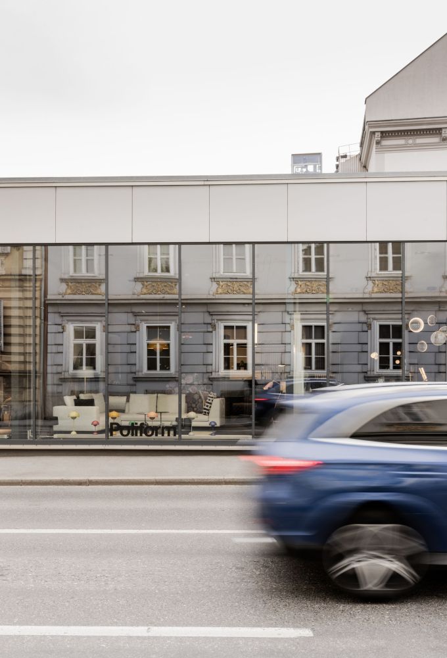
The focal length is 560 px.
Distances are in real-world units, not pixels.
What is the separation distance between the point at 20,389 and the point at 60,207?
4.31 metres

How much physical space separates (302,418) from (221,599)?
5.25 feet

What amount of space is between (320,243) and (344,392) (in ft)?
27.0

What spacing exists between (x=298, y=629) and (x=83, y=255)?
1050cm

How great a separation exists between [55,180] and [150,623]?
11099 millimetres

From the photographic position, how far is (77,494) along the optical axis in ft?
28.9

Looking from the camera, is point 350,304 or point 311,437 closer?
point 311,437

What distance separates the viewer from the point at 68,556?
5.68m

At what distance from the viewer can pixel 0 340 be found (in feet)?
42.9

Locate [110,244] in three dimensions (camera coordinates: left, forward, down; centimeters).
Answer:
(262, 1301, -195)

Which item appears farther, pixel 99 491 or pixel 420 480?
pixel 99 491

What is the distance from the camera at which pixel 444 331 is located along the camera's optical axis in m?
12.5

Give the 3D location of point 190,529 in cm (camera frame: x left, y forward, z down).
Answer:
(39, 668, 237)

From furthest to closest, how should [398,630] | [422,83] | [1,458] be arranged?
[422,83] > [1,458] > [398,630]

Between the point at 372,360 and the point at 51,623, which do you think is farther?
the point at 372,360

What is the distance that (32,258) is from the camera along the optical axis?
13.1 meters

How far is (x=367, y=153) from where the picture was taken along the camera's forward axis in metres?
25.4

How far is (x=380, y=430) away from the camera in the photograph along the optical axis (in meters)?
4.60

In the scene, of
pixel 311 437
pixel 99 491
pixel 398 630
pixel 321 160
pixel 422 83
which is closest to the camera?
pixel 398 630

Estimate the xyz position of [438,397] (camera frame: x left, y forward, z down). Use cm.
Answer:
(-179, 469, 57)

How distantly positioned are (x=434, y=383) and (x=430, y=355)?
26.7 feet

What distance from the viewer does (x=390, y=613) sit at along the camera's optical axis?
4207mm

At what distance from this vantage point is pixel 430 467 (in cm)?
437
